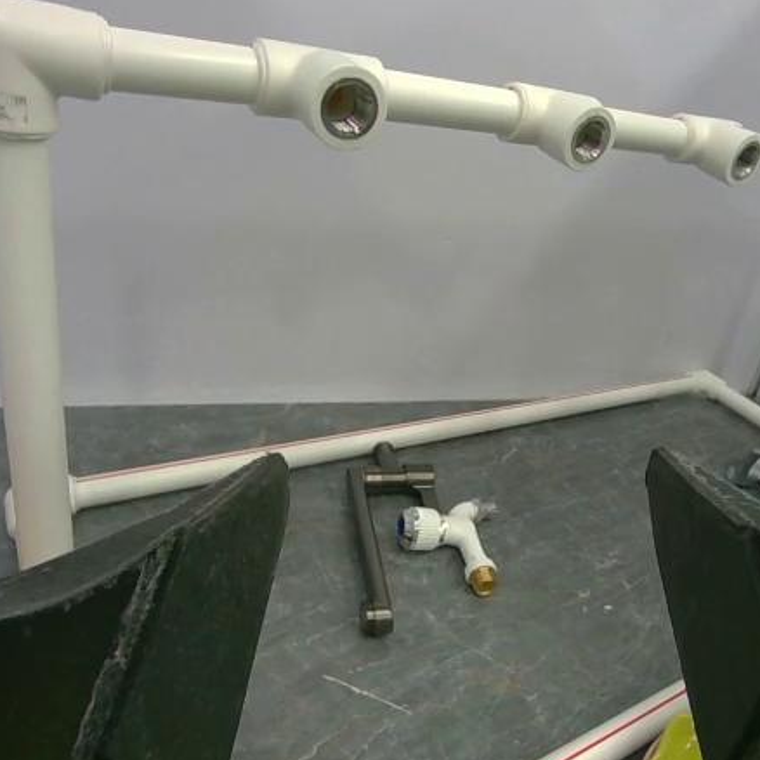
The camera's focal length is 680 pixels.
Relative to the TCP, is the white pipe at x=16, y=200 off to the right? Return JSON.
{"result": false}

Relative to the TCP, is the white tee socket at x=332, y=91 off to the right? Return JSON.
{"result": false}

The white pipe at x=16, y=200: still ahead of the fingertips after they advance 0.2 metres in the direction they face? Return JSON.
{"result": false}

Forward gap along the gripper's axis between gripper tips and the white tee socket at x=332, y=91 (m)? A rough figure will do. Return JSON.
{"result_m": 0.21}

